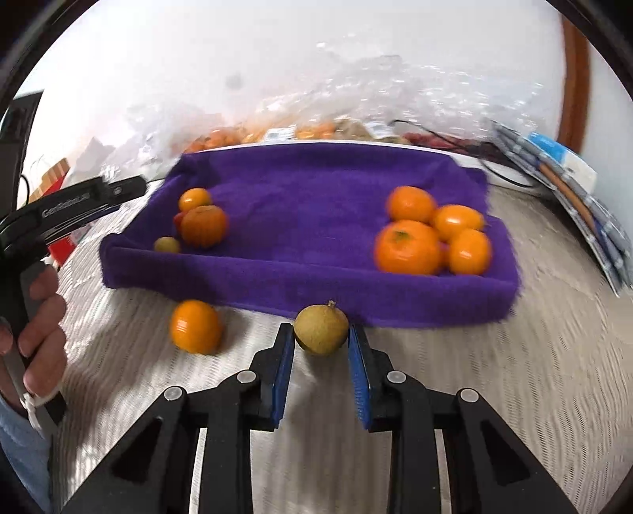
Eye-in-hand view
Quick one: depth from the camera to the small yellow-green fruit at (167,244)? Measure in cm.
17.6 cm.

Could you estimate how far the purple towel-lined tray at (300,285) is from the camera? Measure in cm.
13.1 cm.

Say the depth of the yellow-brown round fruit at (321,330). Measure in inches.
4.3 in.

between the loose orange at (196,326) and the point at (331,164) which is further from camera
The point at (331,164).

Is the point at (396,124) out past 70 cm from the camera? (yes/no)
No.

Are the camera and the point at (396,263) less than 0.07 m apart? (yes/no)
No.

